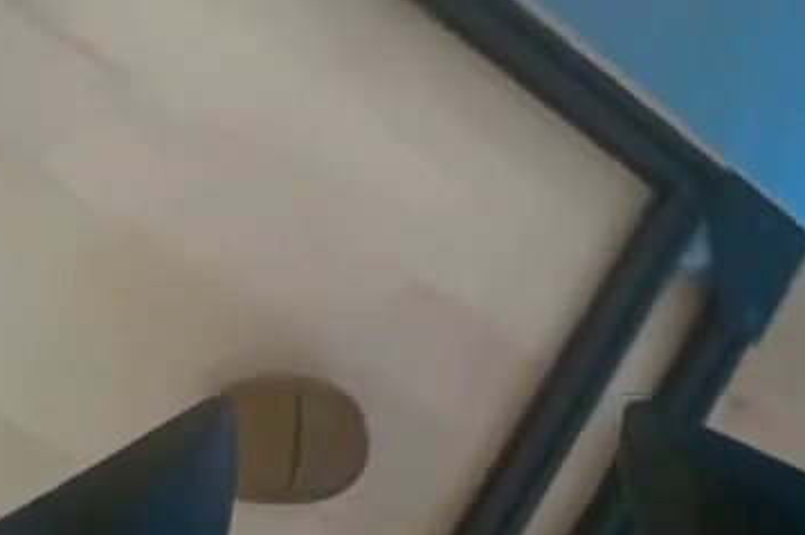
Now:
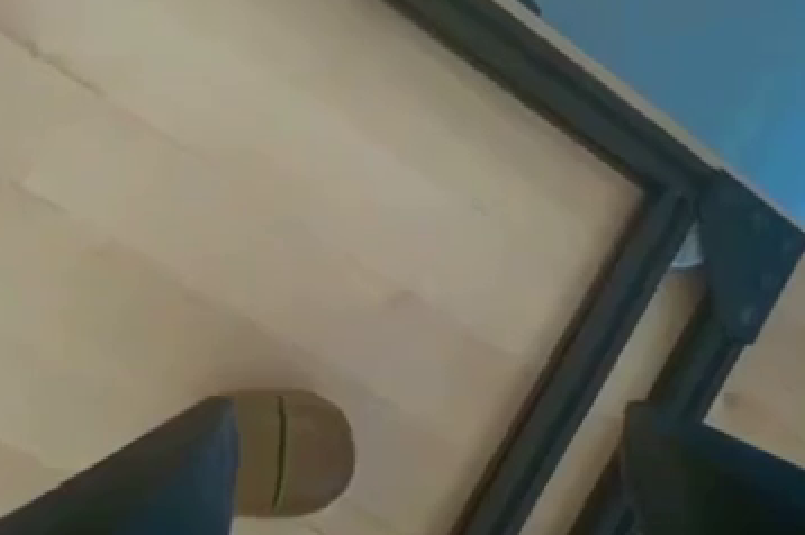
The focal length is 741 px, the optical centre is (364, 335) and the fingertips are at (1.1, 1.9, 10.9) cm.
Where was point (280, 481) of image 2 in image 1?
[295, 466]
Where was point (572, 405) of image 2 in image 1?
[580, 400]
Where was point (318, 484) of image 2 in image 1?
[332, 471]
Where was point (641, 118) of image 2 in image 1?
[655, 118]
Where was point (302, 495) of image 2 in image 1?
[316, 482]
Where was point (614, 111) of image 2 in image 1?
[629, 111]
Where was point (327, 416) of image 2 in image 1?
[342, 405]
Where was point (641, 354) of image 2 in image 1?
[648, 352]
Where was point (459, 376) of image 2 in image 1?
[471, 369]
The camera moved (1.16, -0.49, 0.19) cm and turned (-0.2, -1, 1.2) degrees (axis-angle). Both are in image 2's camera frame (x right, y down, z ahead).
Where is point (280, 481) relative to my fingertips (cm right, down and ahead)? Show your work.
In image 1: (295, 466)
Lens distortion: small
Corrected for the turn = (295, 466) rotated by (0.2, 1, -1.2) degrees = (311, 464)
Disparity in x = 311 − 280 = 31 px
Pixels from centre = 311 − 364 = -53 px
Depth = (focal length × move right − pixels from centre × move ahead) / disparity = (741 × 1.16 − (-53) × 0.19) / 31 = (859.56 − (-10.07)) / 31 = 869.63 / 31 = 28.1 cm
Right of the camera = (x − centre x) × depth / focal length = (280 − 364) × 28.1 / 741 = -3.2 cm
Down from the camera = (y − centre y) × depth / focal length = (481 − 335) × 28.1 / 741 = 5.5 cm
Offset = (right, down, depth) − fingertips = (-3.2, 5.5, 28.1) − (1.1, 1.9, 10.9) = (-4.3, 3.6, 17.2) cm
Between the fingers? no
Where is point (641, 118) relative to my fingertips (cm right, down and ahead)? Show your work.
In image 1: (655, 118)
Lens distortion: small
Corrected for the turn = (655, 118) rotated by (0.2, 1, -1.2) degrees = (666, 107)
Disparity in x = 666 − 641 = 25 px
Pixels from centre = 666 − 364 = 302 px
Depth = (focal length × move right − pixels from centre × move ahead) / disparity = (741 × 1.16 − 302 × 0.19) / 25 = (859.56 − 57.38) / 25 = 802.18 / 25 = 32.1 cm
Right of the camera = (x − centre x) × depth / focal length = (641 − 364) × 32.1 / 741 = 12.0 cm
Down from the camera = (y − centre y) × depth / focal length = (118 − 335) × 32.1 / 741 = -9.4 cm
Offset = (right, down, depth) − fingertips = (12.0, -9.4, 32.1) − (1.1, 1.9, 10.9) = (10.9, -11.3, 21.2) cm
Between the fingers? no
